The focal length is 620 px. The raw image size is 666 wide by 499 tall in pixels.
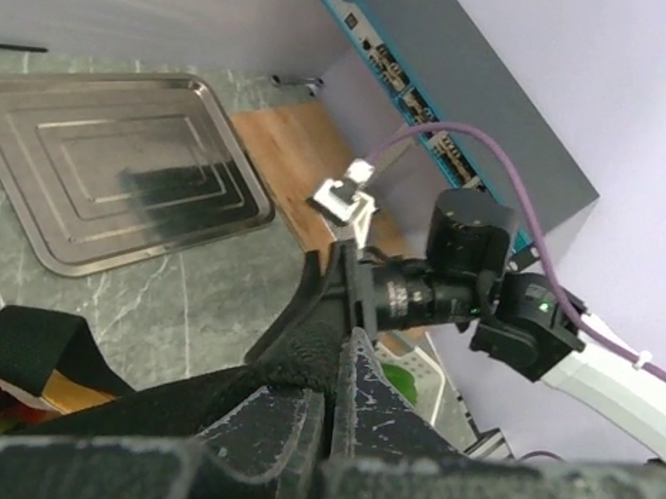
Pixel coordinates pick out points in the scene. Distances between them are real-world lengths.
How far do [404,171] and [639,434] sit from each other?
0.663 metres

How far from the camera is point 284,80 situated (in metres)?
1.098

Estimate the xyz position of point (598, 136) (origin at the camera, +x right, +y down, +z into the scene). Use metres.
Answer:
(0.388, -0.165, 0.878)

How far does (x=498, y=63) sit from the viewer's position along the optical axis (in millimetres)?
924

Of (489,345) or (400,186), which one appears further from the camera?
(400,186)

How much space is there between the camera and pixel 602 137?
34.45 inches

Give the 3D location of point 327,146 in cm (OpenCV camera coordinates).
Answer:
(-0.7, -17.8, 107.5)

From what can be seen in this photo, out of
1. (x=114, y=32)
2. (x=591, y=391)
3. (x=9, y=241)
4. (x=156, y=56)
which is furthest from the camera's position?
(x=156, y=56)

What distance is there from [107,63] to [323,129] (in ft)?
1.224

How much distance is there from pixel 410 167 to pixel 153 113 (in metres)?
0.433

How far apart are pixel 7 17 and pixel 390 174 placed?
612mm

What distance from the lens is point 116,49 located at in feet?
2.814

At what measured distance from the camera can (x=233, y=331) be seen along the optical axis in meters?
0.785

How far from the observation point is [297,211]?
94.9cm

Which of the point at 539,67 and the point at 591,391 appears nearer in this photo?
the point at 591,391

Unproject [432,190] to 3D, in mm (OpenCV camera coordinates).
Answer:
(173, -101, 1049)

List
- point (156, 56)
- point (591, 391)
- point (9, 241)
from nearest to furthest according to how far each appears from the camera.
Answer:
point (591, 391) < point (9, 241) < point (156, 56)

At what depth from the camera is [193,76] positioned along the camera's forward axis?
3.097 ft

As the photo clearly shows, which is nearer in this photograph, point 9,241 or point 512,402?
point 9,241

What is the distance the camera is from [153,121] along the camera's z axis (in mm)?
858

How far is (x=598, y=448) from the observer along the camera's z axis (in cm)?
93.2

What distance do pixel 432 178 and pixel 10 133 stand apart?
627 millimetres

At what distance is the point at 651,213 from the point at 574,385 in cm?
46.4
